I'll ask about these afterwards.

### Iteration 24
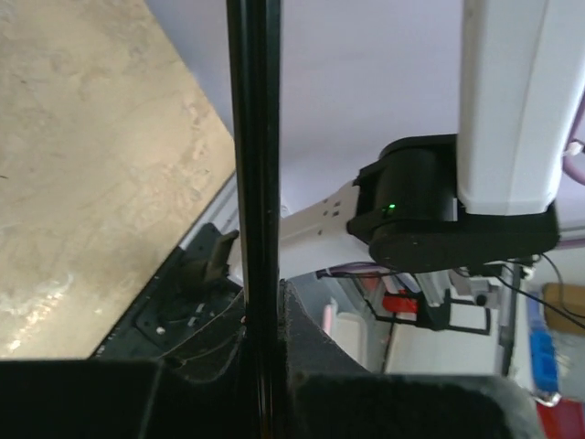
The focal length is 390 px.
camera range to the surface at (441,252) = 29.0 centimeters
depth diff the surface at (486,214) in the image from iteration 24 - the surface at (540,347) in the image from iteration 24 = -225.1 centimeters
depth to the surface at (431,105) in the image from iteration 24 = 57.6 centimeters

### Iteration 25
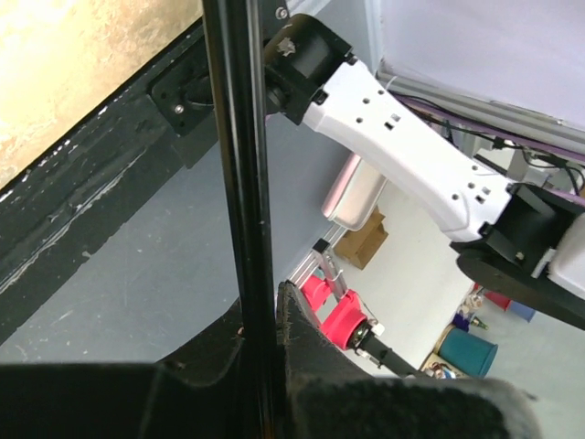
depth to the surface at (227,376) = 6.6 centimeters

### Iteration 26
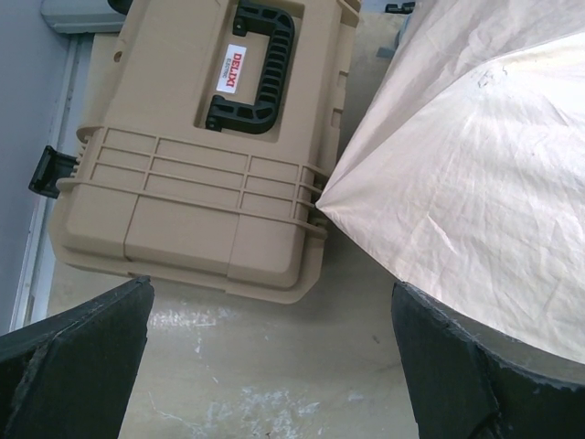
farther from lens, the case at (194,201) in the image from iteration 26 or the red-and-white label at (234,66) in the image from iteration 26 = the red-and-white label
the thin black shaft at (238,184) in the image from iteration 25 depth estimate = 6.6 centimeters
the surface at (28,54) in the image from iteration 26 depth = 55.6 centimeters
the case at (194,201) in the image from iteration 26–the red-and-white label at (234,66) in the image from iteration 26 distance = 15.3 centimeters
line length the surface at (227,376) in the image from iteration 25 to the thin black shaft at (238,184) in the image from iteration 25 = 3.2 centimeters
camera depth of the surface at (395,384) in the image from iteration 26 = 51.5 centimeters
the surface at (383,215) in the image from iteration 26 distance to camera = 23.8 centimeters
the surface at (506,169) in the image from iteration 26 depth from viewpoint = 20.3 centimeters
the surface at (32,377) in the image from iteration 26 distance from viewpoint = 7.7 centimeters
